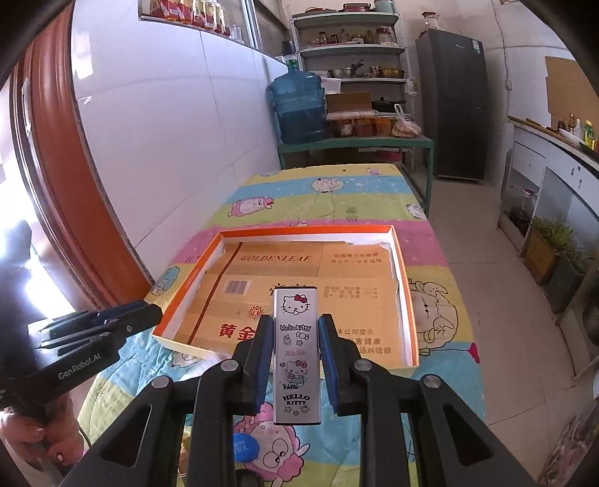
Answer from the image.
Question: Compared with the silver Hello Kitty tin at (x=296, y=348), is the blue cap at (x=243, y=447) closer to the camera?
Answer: No.

